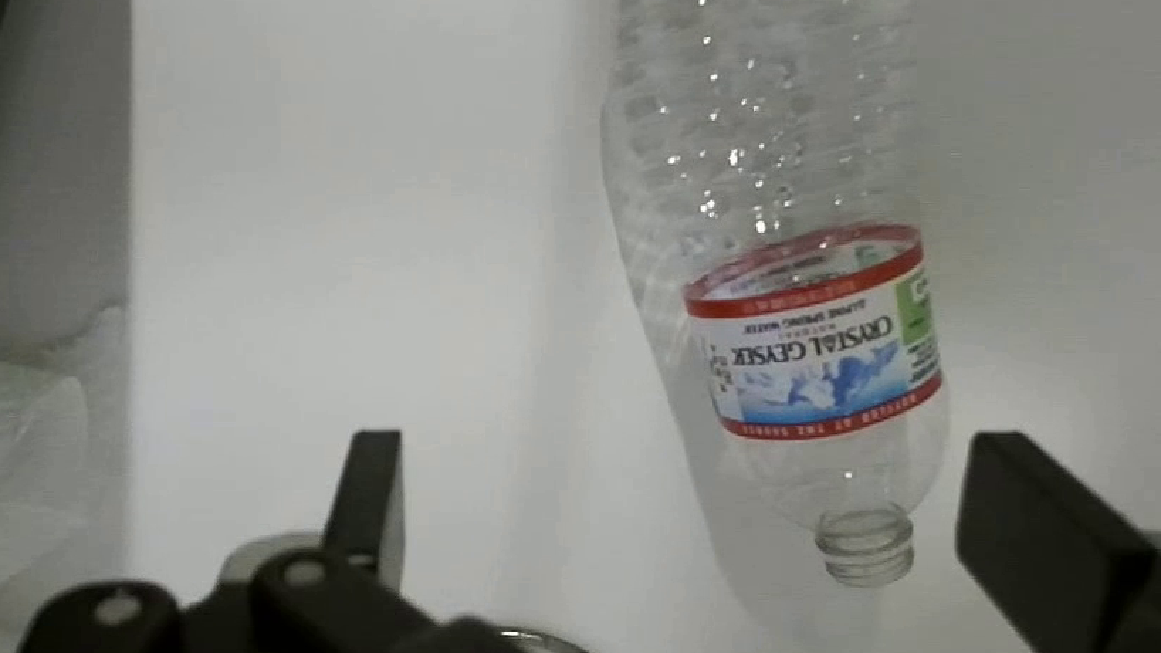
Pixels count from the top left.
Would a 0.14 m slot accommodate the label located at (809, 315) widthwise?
Yes
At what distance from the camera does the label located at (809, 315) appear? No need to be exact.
10 in
